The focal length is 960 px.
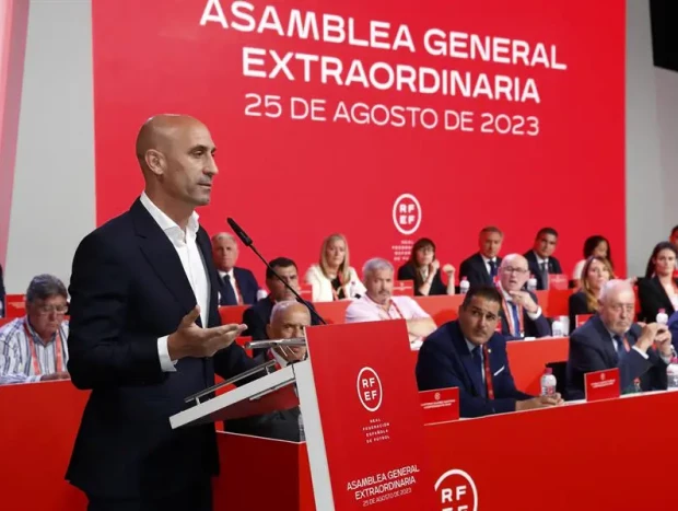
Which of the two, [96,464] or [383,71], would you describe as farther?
[383,71]

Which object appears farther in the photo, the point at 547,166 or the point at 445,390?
the point at 547,166

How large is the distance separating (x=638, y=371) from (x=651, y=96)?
25.7 feet

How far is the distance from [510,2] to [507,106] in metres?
1.08

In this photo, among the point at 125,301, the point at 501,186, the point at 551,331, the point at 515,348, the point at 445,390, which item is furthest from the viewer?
the point at 501,186

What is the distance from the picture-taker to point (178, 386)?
202 centimetres

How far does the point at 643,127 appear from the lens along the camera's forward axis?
11453 millimetres

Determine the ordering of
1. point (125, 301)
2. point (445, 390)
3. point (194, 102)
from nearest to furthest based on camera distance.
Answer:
1. point (125, 301)
2. point (445, 390)
3. point (194, 102)

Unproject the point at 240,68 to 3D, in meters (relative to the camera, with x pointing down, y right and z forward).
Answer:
(-1.63, -0.86, 8.33)

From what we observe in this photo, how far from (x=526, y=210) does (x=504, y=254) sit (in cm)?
62

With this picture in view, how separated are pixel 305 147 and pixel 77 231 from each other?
2.28 metres

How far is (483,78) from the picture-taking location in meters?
9.78

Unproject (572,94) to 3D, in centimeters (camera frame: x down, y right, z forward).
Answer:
(-177, 256, 1049)

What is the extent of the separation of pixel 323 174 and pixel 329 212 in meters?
0.36

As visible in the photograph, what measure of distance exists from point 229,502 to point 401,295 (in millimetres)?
4014

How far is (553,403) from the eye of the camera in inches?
140

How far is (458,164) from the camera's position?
972 cm

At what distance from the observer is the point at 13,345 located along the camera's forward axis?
4465 mm

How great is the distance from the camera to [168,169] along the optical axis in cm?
203

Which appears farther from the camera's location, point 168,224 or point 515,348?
point 515,348

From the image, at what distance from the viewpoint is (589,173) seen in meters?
10.7

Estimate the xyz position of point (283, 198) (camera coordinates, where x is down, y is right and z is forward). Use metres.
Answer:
(-0.51, -0.50, 8.62)

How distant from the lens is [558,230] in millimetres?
10375
